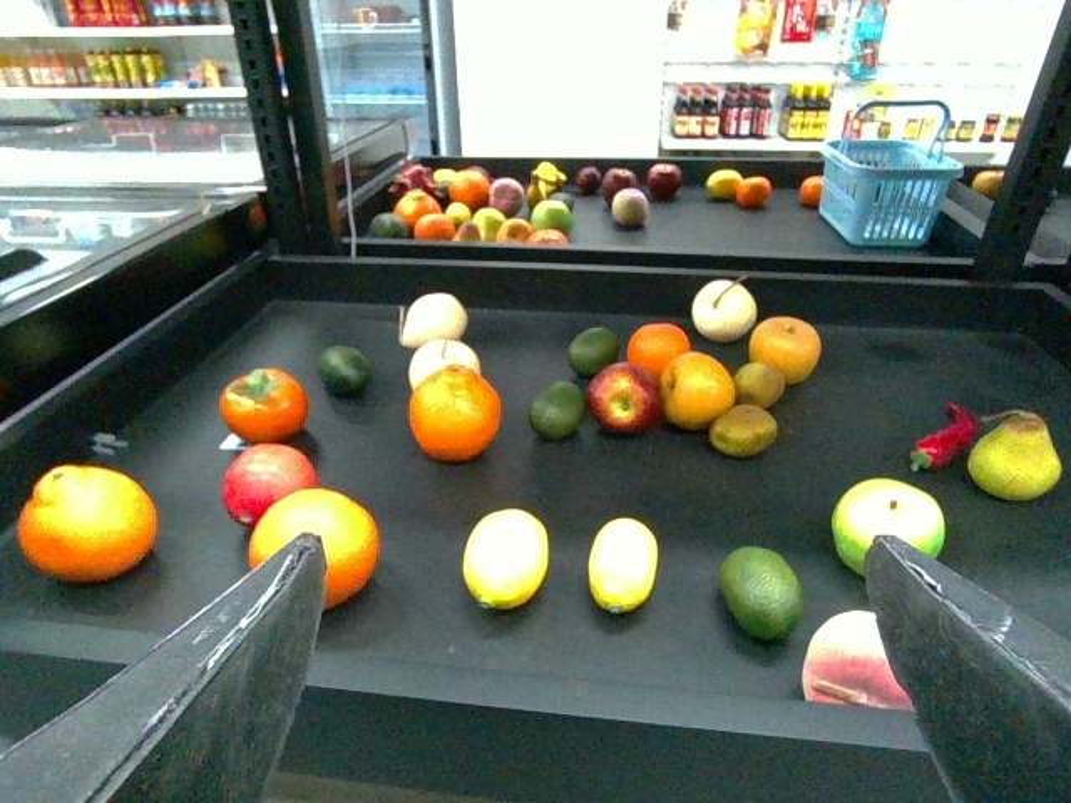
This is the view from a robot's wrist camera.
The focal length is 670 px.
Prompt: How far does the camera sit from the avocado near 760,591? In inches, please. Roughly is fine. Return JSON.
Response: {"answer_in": 20}

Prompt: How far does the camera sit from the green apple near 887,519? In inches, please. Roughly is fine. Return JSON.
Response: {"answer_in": 21}

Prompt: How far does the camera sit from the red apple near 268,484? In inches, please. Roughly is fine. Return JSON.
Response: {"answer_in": 23}

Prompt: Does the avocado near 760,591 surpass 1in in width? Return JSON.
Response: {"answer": true}

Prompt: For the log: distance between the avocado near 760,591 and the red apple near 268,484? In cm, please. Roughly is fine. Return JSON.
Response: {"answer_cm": 42}

